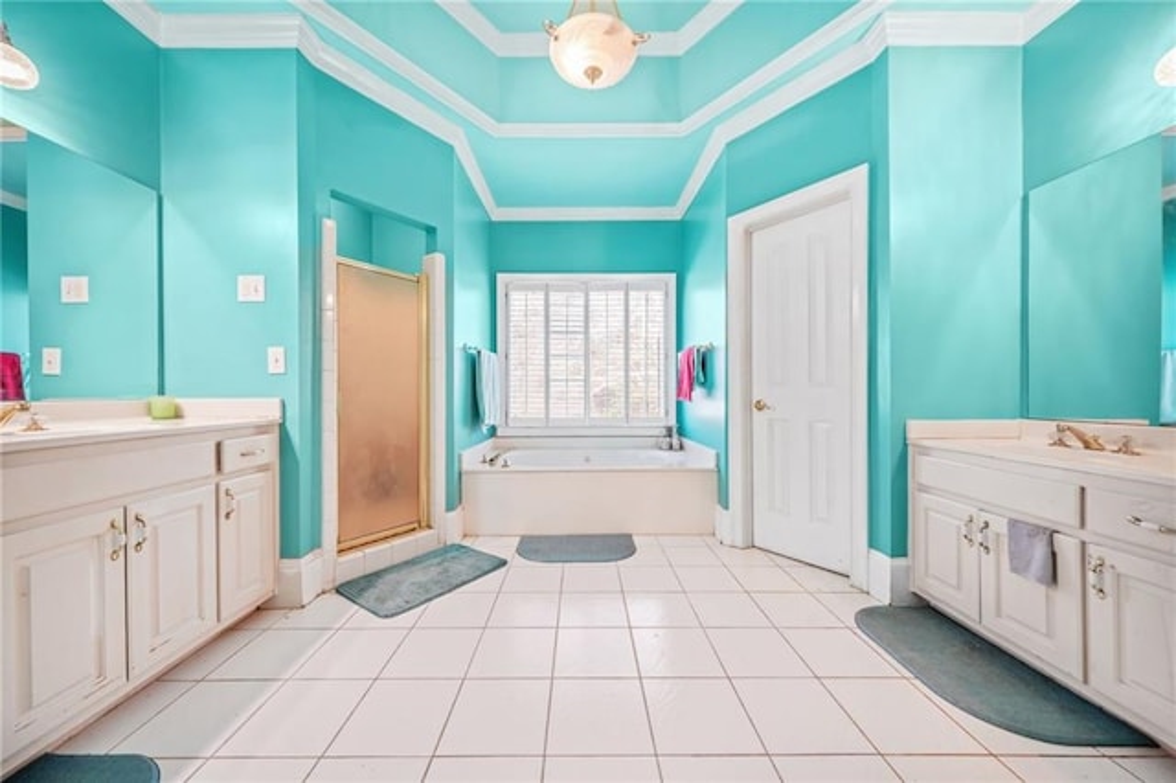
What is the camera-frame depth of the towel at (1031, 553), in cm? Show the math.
Opposite edges: (1008, 520), (1053, 585)
Actual size parallel to the image plane ≈ 27.0 cm
Size in the image = sqrt((1053 - 1008)^2 + (585 - 520)^2) = 79 px
Focal length ≈ 470 px
Depth = focal length * actual size / size in the image = 470 * 27.0 / 79 = 160.6 cm
